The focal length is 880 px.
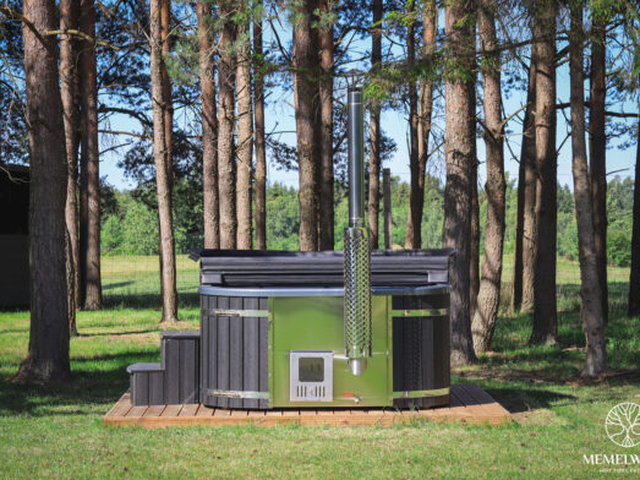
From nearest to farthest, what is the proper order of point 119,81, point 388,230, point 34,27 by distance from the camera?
1. point 34,27
2. point 388,230
3. point 119,81

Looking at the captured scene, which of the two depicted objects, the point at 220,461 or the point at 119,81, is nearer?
the point at 220,461

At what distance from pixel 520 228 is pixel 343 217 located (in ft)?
151

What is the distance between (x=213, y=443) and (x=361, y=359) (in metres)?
1.29

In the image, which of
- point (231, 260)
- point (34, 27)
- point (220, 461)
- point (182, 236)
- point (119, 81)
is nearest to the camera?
point (220, 461)

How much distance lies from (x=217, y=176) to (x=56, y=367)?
10364 millimetres

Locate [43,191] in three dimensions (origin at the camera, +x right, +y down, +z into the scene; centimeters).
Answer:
(-303, -53, 961)

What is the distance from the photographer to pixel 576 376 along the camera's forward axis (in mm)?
10234

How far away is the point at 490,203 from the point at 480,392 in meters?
6.35

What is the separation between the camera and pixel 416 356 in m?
7.10

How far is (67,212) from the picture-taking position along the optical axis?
63.2 ft

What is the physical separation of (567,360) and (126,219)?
61.3m

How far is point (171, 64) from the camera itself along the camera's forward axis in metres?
15.8

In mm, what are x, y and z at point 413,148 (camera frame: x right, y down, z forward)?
(2415, -2368, 22771)

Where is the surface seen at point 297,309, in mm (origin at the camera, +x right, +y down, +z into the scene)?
(-174, 546, 6917)

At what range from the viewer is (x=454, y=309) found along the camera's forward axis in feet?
36.3

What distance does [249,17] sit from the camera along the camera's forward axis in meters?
13.6

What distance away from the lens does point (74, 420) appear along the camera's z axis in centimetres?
744

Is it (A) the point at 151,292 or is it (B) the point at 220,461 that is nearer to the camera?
(B) the point at 220,461

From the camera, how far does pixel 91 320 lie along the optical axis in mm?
18697

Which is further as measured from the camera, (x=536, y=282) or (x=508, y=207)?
(x=508, y=207)

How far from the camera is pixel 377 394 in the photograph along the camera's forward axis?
7061 millimetres

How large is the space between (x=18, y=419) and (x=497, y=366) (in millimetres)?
6054
